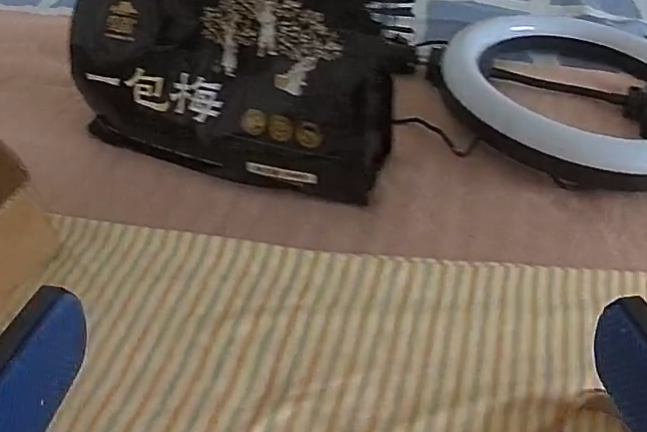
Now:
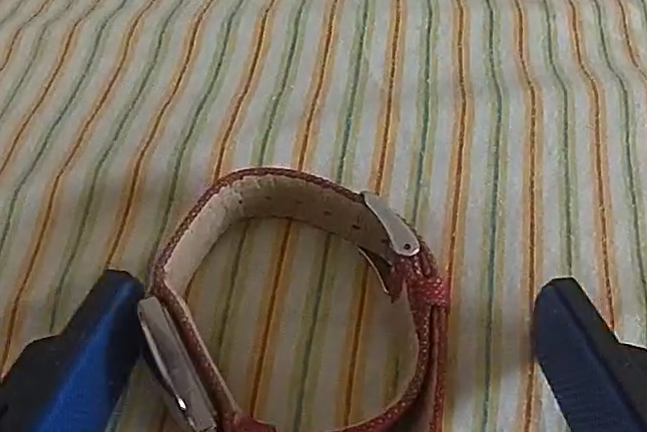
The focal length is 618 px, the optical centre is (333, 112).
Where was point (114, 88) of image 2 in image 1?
[502, 349]
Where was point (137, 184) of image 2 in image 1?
[530, 398]
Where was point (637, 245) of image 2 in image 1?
out of view
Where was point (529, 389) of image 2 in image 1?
out of view
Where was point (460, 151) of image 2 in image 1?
out of view
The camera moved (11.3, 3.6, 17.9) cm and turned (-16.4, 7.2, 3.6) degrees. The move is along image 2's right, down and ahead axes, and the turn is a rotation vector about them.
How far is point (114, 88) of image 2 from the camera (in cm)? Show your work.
In image 1: (502, 349)
Lens distortion: too large to triangulate
Estimated depth ≈ 15.9 cm
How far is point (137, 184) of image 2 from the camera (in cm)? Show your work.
In image 1: (530, 398)
Lens distortion: too large to triangulate
Estimated depth ≈ 14.0 cm
